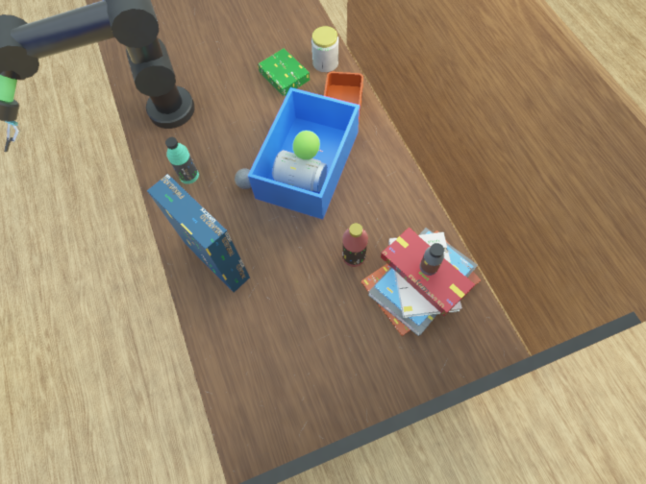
Camera distance of the jar near x=325, y=49 in inches? Use a full sentence.
=> The distance from the camera to the jar near x=325, y=49 is 55.9 in.
The spot at pixel x=607, y=47 and the box near x=200, y=231: distance in inches? Use a full sentence.
=> The distance separating the spot at pixel x=607, y=47 and the box near x=200, y=231 is roughly 94.1 in.
What's the distance between the jar near x=325, y=49 and the bottle near x=355, y=245 in inches? Use a full sentence.
=> The distance separating the jar near x=325, y=49 and the bottle near x=355, y=245 is roughly 25.5 in.
What's the range from the camera to the bottle near x=355, y=245 in inches? Use a full sentence.
=> From the lens, the bottle near x=355, y=245 is about 44.5 in away.
What distance is the spot at pixel x=381, y=211 from the camera at in inches? Use a full sentence.
=> The spot at pixel x=381, y=211 sits 51.3 in from the camera.
Depth of the ball near x=242, y=179 from the viewer in inches? Use a full sentence.
=> In camera coordinates, the ball near x=242, y=179 has a depth of 51.1 in.
Say the depth of the spot at pixel x=619, y=255. In inches, please. Use a full sentence.
=> The depth of the spot at pixel x=619, y=255 is 47.0 in.
